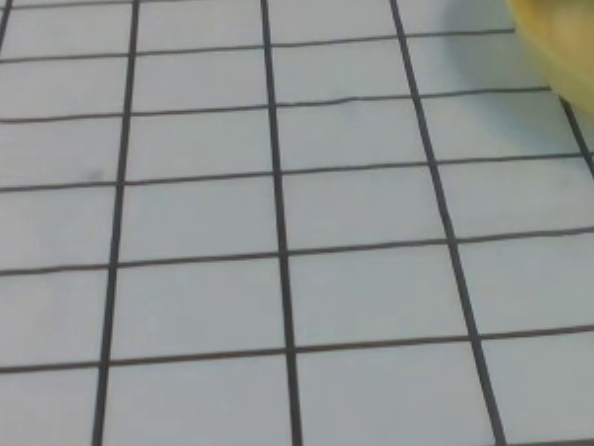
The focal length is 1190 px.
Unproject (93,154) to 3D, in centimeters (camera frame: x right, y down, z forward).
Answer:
(-6.6, -2.2, 39.3)

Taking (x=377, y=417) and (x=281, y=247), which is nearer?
(x=377, y=417)

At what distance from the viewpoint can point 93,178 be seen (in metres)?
0.383

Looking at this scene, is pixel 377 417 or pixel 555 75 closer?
pixel 377 417

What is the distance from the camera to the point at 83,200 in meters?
0.374

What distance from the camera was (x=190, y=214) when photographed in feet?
1.202

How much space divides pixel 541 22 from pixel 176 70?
0.131 metres

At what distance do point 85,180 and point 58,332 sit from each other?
0.071m

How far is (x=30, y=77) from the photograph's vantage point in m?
0.433

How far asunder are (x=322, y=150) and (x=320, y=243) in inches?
1.88

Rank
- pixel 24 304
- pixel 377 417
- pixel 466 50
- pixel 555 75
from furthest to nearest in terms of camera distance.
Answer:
pixel 466 50 → pixel 555 75 → pixel 24 304 → pixel 377 417

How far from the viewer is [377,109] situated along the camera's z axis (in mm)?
407

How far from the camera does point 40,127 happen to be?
16.04 inches

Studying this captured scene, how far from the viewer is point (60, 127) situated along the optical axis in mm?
407

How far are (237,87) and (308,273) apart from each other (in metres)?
0.104

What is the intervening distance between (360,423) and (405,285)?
54 millimetres

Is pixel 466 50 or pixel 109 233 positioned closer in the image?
pixel 109 233

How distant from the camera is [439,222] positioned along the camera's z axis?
0.357 m

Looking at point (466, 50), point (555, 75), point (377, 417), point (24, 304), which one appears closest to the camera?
point (377, 417)

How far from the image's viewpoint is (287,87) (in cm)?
42.2

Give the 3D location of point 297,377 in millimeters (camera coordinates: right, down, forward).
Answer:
(0, 40, 308)

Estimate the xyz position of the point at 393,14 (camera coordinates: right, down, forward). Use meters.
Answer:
(0.037, -0.078, 0.459)

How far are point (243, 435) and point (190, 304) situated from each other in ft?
0.170
